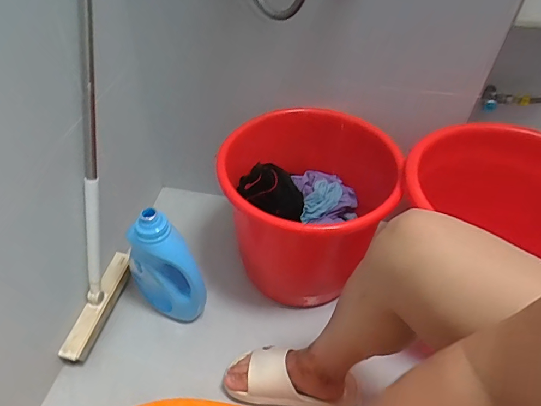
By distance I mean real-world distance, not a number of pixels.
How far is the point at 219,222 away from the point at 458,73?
0.734 metres

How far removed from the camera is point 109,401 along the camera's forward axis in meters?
0.763

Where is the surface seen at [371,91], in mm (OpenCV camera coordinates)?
(214, -239, 880)

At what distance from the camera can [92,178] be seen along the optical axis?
0.723 meters

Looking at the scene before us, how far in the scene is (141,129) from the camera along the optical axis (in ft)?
3.313

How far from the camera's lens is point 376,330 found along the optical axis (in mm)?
516

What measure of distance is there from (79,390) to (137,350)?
12.4 centimetres

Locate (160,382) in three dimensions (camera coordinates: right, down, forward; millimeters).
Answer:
(-226, 366, 810)

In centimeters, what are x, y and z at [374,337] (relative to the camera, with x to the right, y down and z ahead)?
(13.3, 17.3, 52.8)

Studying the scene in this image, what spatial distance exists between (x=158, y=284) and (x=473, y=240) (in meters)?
0.564

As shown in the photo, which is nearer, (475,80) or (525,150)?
(525,150)

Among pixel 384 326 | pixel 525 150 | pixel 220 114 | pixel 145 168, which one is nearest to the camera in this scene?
pixel 384 326

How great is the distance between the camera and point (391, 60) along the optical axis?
77.0 centimetres

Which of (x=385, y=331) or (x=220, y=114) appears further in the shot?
(x=220, y=114)

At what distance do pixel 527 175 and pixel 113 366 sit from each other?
2.805ft

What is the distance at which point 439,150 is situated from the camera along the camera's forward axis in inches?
28.72

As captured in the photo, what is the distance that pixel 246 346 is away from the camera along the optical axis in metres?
0.863

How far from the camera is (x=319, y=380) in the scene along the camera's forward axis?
69.1cm

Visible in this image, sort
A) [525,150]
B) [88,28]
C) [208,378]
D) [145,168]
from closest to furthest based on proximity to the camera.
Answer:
[88,28] < [525,150] < [208,378] < [145,168]

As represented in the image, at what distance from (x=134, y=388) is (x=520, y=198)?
82.4cm

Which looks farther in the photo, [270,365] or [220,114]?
[220,114]

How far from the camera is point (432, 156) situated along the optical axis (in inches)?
29.12

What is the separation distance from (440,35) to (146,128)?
68.3 cm
